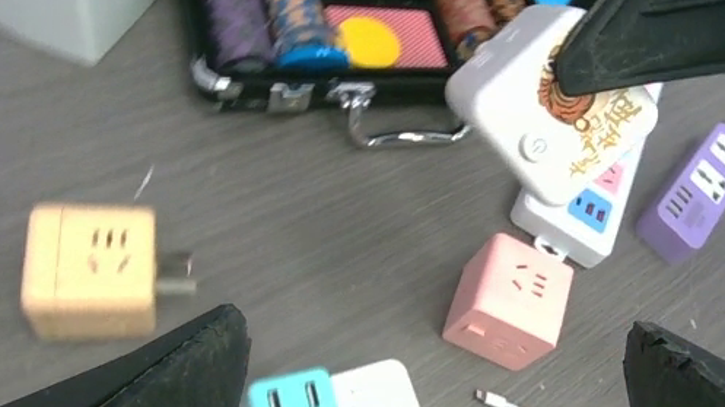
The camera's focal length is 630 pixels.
Q1. Is the gripper to the left or right of the white plug adapter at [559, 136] in the image?
A1. left

Q2. Moving the gripper 20 cm ahead, are its fingertips left short of the white plug adapter?
A2. no

Q3. In the camera image, which side of the hand is the pink plug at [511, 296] on: right or left?
A3. right

Q4. in terms of distance from the camera, is the white plug adapter farther or closer than the pink plug?
A4. closer

Q5. The white plug adapter stays where it is. Does the pink plug need to move up or down in the image to get there?
A5. up

